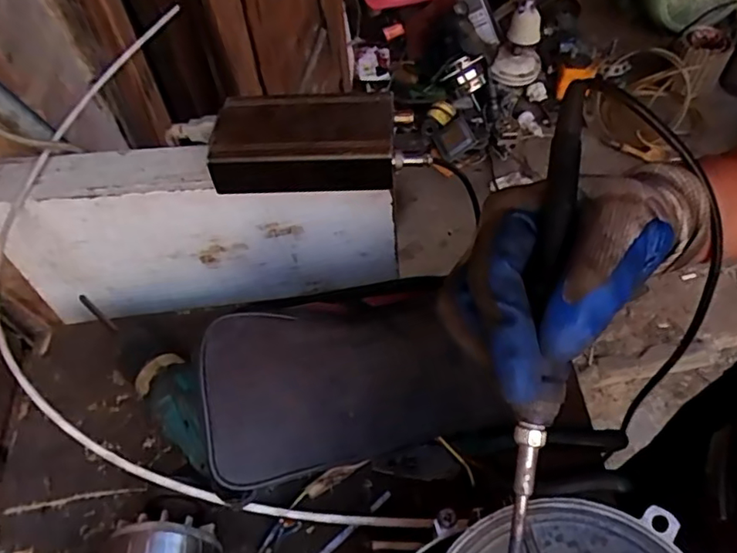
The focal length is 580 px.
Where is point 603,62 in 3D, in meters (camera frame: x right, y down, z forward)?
(0.710, -0.645, 1.724)

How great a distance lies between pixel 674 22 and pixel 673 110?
0.344 meters

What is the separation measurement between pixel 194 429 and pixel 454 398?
0.632ft

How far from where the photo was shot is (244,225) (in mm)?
522

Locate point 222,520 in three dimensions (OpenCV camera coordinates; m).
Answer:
(-0.111, 0.186, 0.447)

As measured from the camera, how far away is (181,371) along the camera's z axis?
0.468m

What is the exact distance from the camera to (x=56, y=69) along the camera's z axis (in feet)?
2.162

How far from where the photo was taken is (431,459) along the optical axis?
44.2 centimetres

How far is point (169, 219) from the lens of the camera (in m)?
0.517

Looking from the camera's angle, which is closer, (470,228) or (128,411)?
(128,411)

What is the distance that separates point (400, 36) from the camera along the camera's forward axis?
1907 mm

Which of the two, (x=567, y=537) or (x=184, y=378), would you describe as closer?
(x=567, y=537)

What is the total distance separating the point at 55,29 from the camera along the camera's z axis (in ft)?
2.235

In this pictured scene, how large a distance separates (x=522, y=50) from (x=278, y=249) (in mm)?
1391

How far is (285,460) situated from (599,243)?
25.5 cm

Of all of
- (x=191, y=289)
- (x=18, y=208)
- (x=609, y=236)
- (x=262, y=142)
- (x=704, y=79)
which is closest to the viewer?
(x=609, y=236)

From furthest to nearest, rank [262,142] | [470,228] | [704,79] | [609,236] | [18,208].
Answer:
[704,79]
[470,228]
[18,208]
[262,142]
[609,236]

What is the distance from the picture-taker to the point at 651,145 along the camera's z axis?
166.0cm

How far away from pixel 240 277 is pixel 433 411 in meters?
0.257

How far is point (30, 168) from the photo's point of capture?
51.3 cm

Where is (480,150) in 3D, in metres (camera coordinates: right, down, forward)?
(0.328, -0.369, 1.682)

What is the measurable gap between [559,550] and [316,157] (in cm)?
31.0

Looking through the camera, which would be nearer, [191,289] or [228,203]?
[228,203]
